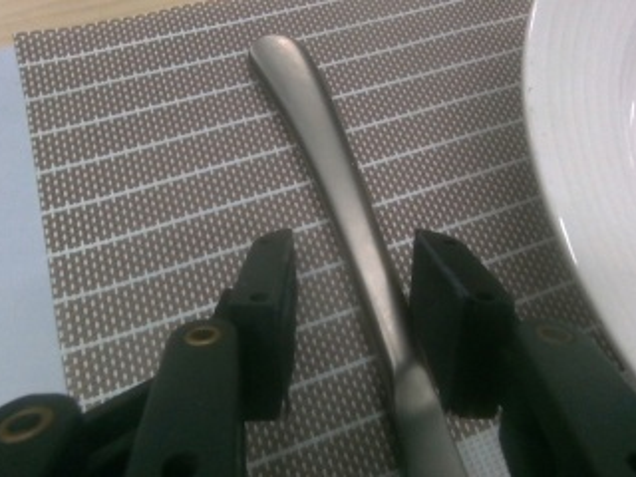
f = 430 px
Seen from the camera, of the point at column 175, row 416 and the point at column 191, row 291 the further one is the point at column 191, row 291.
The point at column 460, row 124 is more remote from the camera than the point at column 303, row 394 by three centimetres.
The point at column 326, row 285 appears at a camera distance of eleven centimetres.
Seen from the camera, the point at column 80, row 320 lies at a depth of ten centimetres.
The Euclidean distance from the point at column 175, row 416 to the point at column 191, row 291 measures six centimetres.
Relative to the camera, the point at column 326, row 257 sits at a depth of eleven centimetres.
